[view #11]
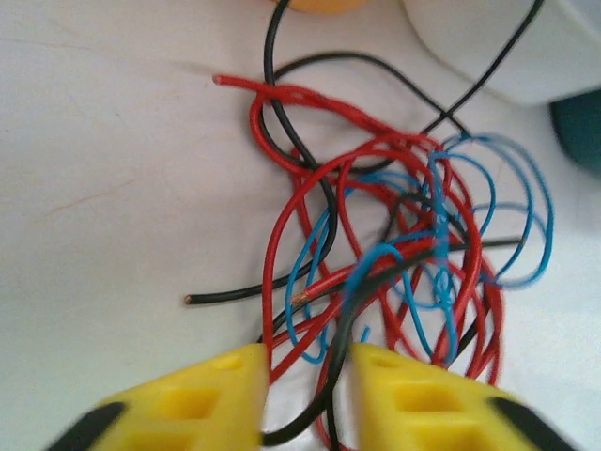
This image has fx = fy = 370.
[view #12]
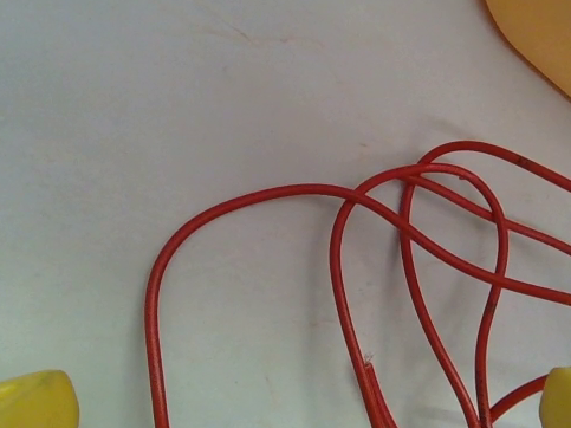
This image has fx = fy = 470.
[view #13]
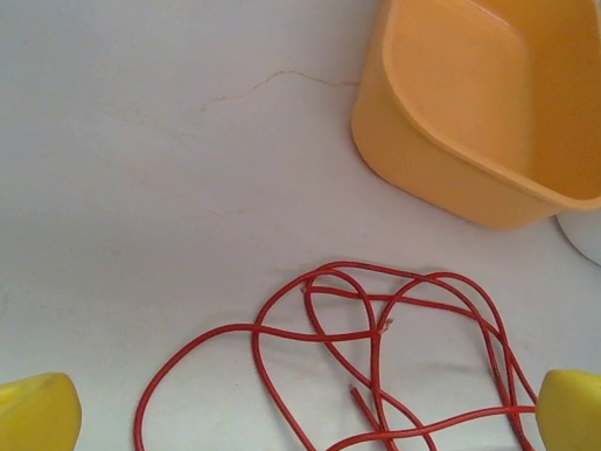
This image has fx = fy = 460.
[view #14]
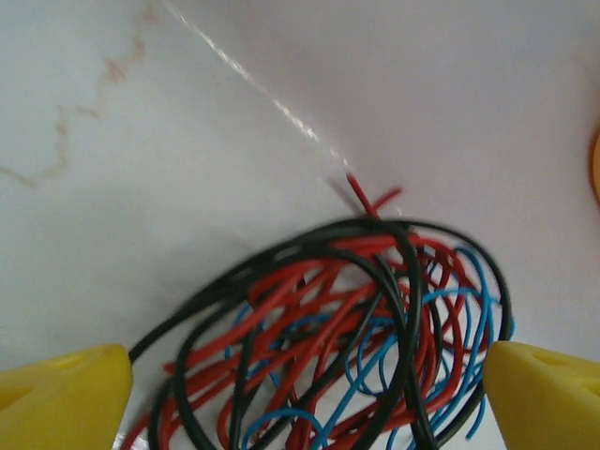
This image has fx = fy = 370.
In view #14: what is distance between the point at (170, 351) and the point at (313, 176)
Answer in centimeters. 8.6
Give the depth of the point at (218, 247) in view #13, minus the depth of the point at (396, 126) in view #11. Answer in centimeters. 5.2
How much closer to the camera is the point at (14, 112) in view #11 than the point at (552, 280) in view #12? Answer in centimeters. 7.2
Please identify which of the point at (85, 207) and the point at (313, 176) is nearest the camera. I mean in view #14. point at (85, 207)
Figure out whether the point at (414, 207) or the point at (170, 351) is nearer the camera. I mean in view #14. point at (170, 351)
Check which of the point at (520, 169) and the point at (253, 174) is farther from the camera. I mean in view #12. point at (520, 169)
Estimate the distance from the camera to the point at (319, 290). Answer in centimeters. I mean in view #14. 14.3
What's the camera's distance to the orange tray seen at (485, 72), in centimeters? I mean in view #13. 36.8
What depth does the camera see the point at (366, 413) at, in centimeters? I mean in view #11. 7.0
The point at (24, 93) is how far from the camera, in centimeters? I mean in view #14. 10.8
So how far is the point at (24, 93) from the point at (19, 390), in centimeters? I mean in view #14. 8.4
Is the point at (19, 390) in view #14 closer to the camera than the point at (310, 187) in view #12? Yes.
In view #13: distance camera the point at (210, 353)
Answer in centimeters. 20.9
